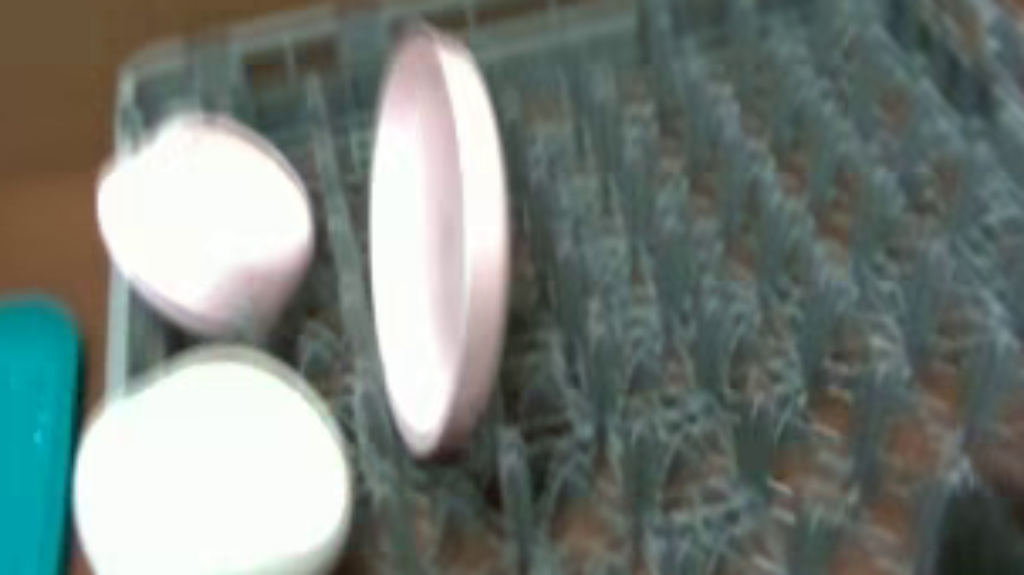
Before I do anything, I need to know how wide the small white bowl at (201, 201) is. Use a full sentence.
A gripper closing on the small white bowl at (201, 201) needs an opening of about 0.106 m.
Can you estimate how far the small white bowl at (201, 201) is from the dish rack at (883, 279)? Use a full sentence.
The segment joining the dish rack at (883, 279) and the small white bowl at (201, 201) has a length of 0.347 m.
